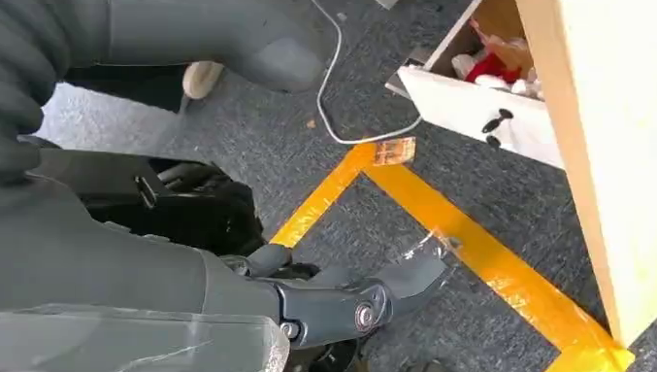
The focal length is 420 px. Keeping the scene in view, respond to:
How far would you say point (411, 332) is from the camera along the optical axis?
1.978 ft

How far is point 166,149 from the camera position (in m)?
1.191

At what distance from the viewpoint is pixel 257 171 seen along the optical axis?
92.9cm

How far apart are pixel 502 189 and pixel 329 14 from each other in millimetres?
618

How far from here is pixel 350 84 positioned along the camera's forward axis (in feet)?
2.834

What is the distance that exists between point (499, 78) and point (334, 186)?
0.352m

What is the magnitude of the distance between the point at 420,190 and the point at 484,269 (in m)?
0.164

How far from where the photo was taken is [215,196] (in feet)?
1.202

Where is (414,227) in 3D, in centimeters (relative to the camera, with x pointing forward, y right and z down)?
(66.7, 13.7, 6.6)

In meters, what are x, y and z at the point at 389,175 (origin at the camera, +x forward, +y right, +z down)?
(0.731, 0.106, -0.019)

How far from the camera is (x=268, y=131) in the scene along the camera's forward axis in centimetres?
95.9

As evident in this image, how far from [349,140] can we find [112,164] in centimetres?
51.5

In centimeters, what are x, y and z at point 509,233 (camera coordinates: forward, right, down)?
(58.7, 25.3, 6.7)

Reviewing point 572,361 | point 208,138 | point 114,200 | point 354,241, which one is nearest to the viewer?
point 114,200

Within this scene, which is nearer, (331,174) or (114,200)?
(114,200)

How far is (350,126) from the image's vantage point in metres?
0.820

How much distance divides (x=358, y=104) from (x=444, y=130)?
200 millimetres

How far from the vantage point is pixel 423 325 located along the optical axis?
1.963 ft

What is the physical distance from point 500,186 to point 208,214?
0.440 metres

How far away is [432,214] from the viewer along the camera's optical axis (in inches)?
25.95

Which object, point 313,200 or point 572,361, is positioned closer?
point 572,361

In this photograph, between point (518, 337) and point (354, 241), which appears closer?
point (518, 337)

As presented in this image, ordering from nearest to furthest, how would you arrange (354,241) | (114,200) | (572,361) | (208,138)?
(114,200) → (572,361) → (354,241) → (208,138)
